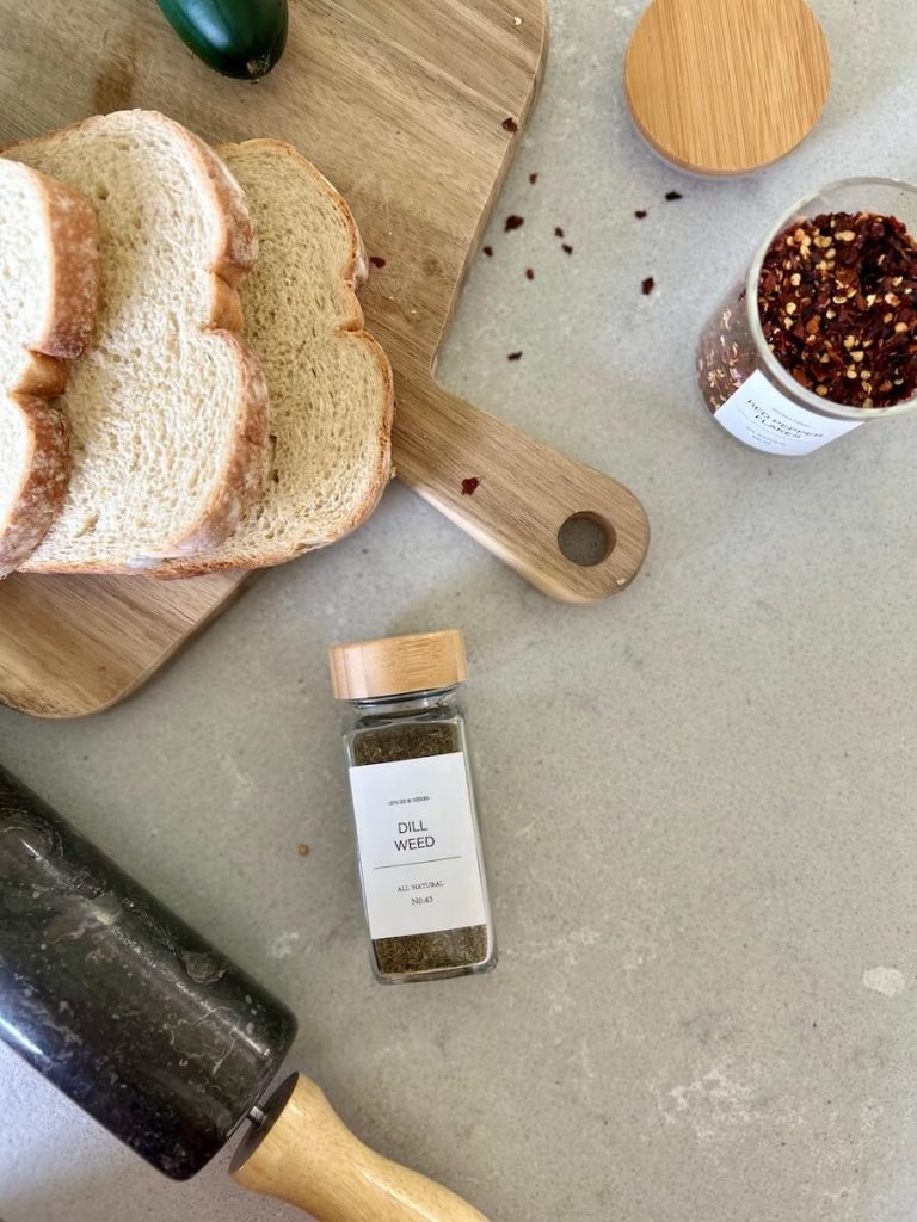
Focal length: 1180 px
Edge to edge, the cutting board handle located at column 516, row 493 spans 1.5 inches.
Measured along its longest side, the bread slice located at column 306, row 366 is about 4.8 inches.
Along its longest axis, the cutting board handle located at column 516, row 493 measures 3.6 inches.
